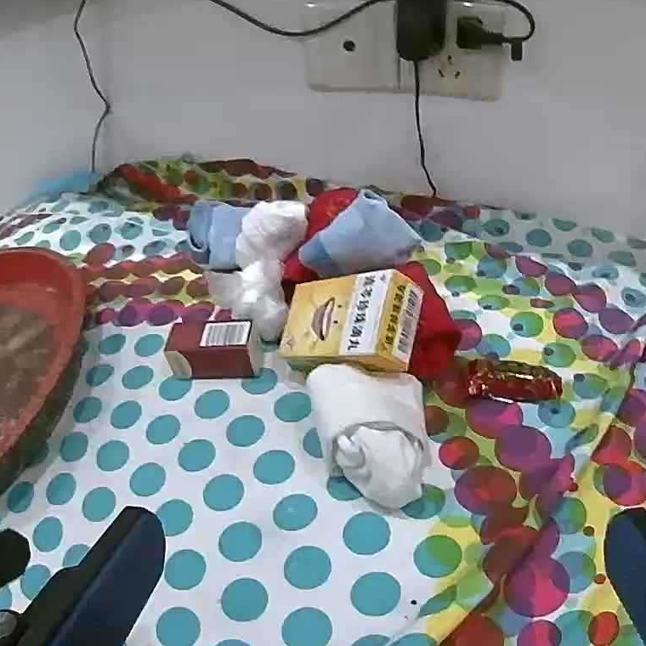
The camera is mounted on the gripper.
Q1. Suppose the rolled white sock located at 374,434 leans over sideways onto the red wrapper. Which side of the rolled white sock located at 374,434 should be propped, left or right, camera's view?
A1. right

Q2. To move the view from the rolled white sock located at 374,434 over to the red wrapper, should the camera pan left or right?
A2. right

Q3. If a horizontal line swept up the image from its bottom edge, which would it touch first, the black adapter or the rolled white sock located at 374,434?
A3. the rolled white sock

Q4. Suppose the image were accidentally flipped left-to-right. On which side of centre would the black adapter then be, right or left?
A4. left

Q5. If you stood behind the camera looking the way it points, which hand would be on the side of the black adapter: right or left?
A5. right

